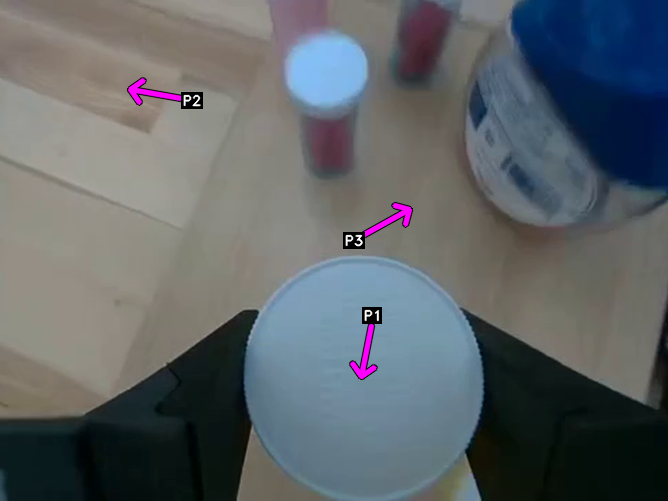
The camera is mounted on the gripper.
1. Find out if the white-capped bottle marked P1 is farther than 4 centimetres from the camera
Yes
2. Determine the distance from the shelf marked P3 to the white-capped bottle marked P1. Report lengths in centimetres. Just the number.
12.3
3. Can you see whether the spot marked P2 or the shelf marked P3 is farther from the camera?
spot marked P2
